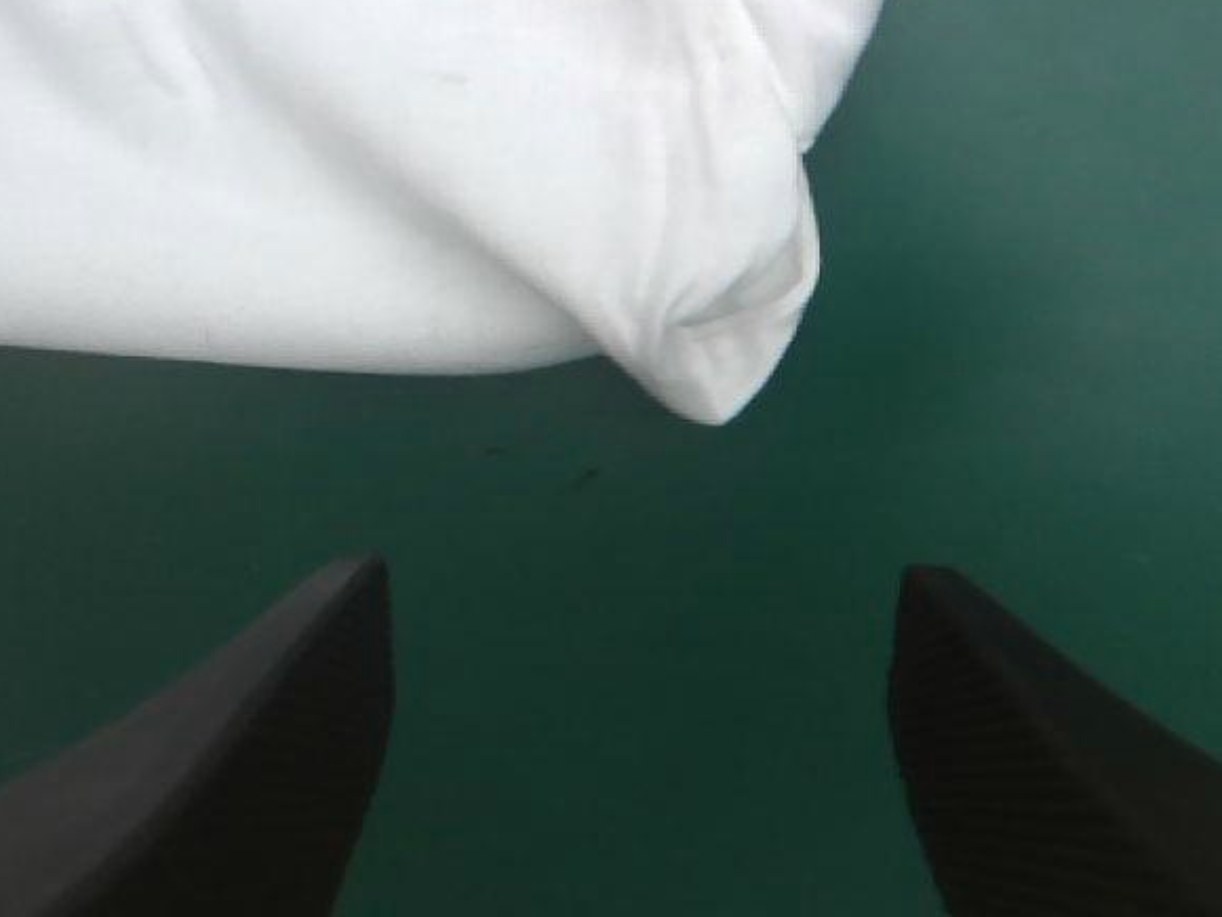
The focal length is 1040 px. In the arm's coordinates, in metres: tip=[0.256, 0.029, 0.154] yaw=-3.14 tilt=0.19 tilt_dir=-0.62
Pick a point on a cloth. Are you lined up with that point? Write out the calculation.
Cloth: at (363, 138)
Spot straight below the gripper: (701, 428)
Offset right in the image ≈ -0.060 m
Offset up in the image ≈ 0.053 m
Image right, in the arm's axes = (cos(yaw), sin(yaw)) = (cos(-3.14), sin(-3.14)) = (-1.000, -0.002)
Image up, in the arm's axes = (-sin(yaw), cos(yaw)) = (0.002, -1.000)
Move = offset right × image right + offset up × image up = -0.060 × (-1.000, -0.002) + 0.053 × (0.002, -1.000) = (0.060, -0.053) m
New position = tip + move = (0.256, 0.029) + (0.060, -0.053) = (0.316, -0.024) m
Length of the move = √(0.060² + (-0.053)²) = 0.080 m
Lined up (within 0.02 m)? 0.080 ≥ 0.02, so no
